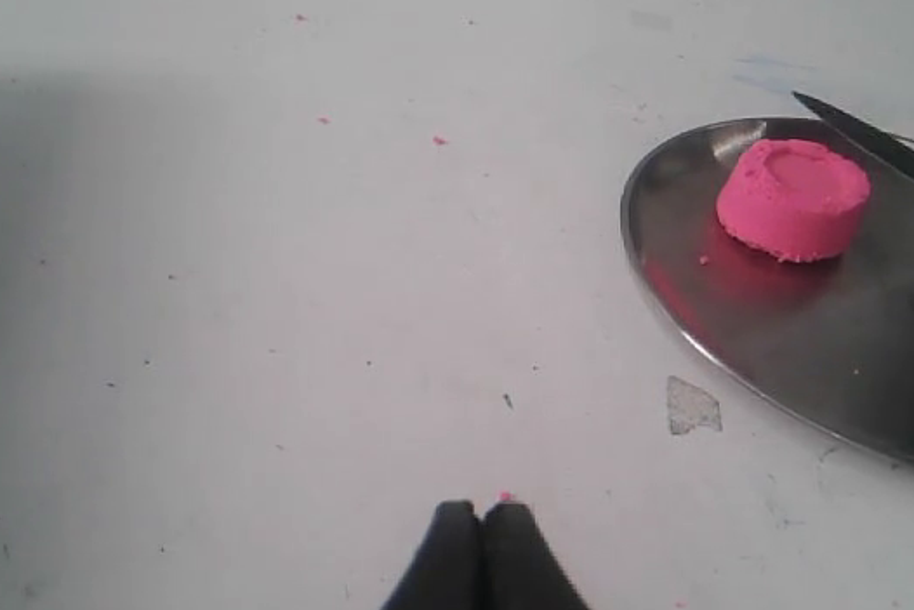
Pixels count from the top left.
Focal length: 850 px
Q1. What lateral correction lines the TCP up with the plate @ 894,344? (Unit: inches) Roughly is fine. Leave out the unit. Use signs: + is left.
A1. -7

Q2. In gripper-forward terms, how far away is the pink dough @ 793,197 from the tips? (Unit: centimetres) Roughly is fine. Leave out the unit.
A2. 29

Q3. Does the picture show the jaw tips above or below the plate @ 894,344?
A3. below

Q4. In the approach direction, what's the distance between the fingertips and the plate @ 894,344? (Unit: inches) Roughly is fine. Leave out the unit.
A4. 10

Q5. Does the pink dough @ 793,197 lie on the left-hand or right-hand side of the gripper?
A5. right

